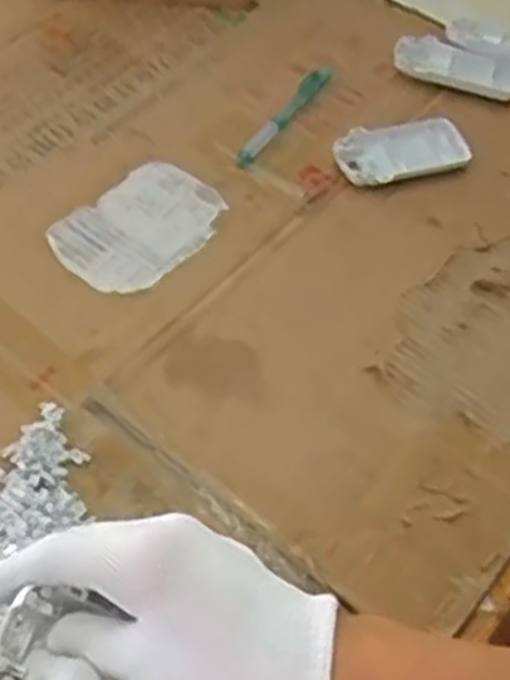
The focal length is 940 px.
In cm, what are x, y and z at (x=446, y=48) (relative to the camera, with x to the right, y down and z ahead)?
(14.7, -22.5, 72.0)

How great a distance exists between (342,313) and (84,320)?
0.524ft

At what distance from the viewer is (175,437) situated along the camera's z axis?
0.53m

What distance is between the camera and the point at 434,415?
0.56 metres

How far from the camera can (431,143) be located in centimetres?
66.9

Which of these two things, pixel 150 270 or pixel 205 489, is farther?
pixel 150 270

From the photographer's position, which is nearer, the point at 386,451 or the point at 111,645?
the point at 111,645

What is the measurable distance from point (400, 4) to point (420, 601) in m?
0.50

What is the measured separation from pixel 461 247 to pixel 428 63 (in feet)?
0.56

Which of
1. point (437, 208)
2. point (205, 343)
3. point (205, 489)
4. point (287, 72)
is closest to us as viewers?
point (205, 489)

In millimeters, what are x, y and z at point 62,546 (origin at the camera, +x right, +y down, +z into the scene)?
(-77, 82, 372)

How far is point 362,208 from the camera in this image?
0.64 m

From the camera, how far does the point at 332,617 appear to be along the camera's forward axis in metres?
0.36

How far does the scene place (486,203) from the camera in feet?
2.15

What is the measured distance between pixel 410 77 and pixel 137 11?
0.737 ft

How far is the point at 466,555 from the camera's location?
19.82 inches

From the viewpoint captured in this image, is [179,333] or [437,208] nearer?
[179,333]

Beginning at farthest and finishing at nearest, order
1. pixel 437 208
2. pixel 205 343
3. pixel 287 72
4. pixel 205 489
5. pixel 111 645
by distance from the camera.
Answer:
pixel 287 72 > pixel 437 208 > pixel 205 343 > pixel 205 489 > pixel 111 645

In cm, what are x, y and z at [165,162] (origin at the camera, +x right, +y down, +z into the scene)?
(-6.4, -12.6, 65.5)

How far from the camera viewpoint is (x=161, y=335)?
22.29 inches

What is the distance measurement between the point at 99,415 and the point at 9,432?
0.168ft

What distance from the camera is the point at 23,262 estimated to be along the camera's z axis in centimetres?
59.7

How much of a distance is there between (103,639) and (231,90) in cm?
45.2
